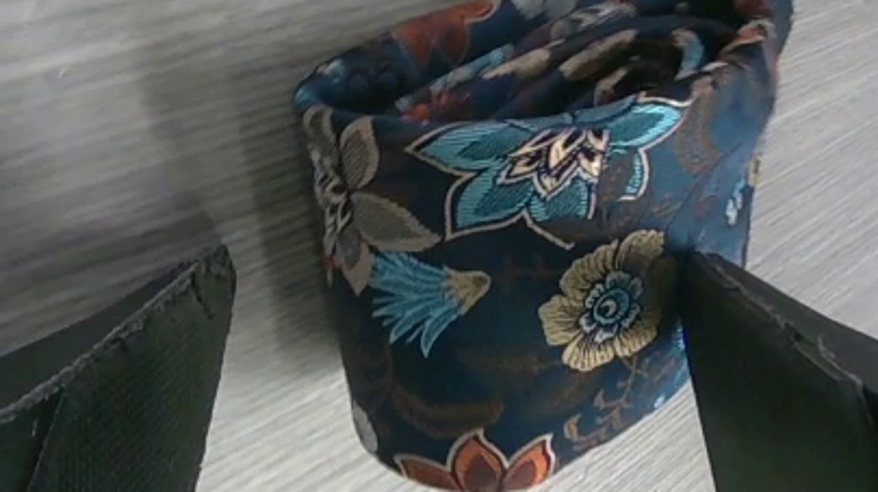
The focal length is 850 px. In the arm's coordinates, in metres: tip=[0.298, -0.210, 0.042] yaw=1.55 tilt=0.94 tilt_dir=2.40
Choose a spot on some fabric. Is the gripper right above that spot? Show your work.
Fabric: at (527, 152)
Going straight down, the gripper lands at: (464, 267)
Error right in the image ≈ -0.007 m (measured parallel to the ground, though from here the point appears right of the landing spot)
Error up in the image ≈ 0.026 m
Image right, in the arm's axes = (cos(yaw), sin(yaw)) = (cos(1.55), sin(1.55)) = (0.021, 1.000)
Image up, in the arm's axes = (-sin(yaw), cos(yaw)) = (-1.000, 0.021)
Move = error right × image right + error up × image up = -0.007 × (0.021, 1.000) + 0.026 × (-1.000, 0.021) = (-0.026, -0.006) m
Target = tip + move = (0.298, -0.210) + (-0.026, -0.006) = (0.272, -0.216) m
Length of the move = √((-0.026)² + (-0.006)²) = 0.027 m
Lined up (within 0.02 m)? 0.027 ≥ 0.02, so no
